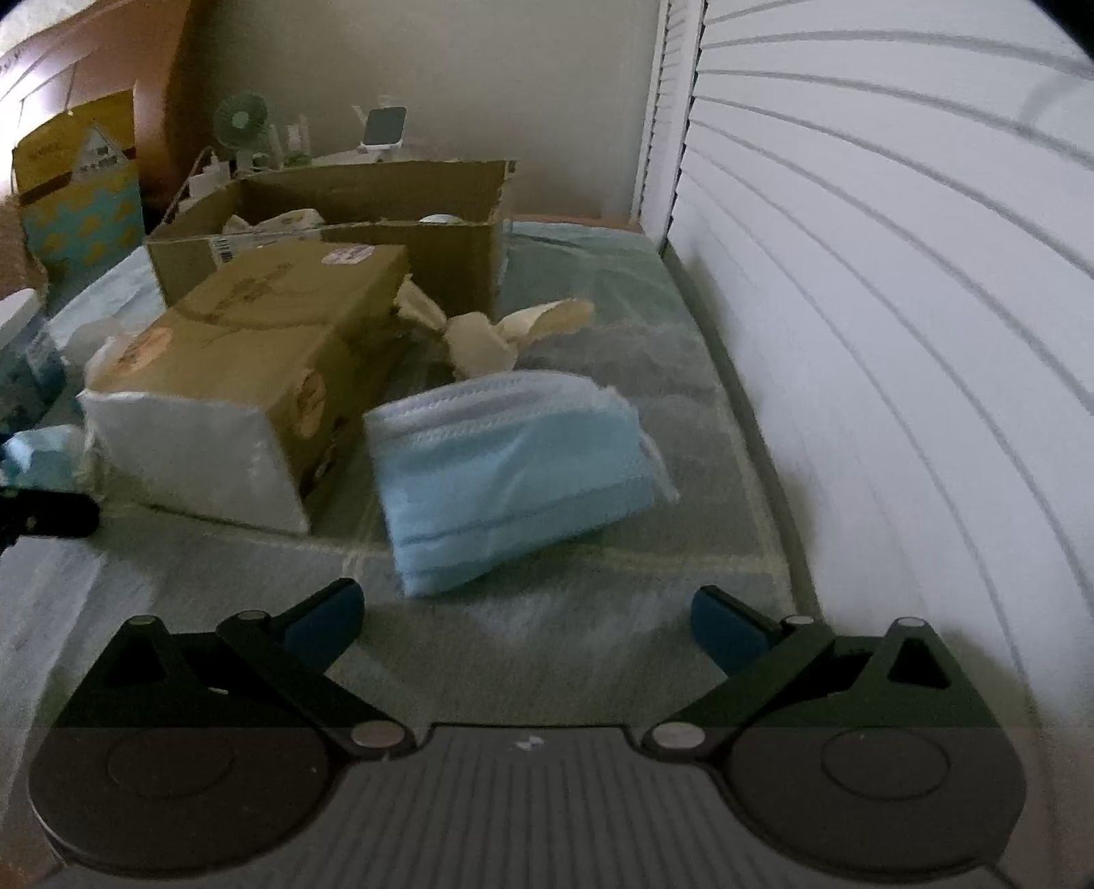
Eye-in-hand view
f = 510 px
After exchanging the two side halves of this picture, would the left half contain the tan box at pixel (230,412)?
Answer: No.
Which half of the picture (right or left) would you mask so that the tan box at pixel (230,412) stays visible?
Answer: Right.
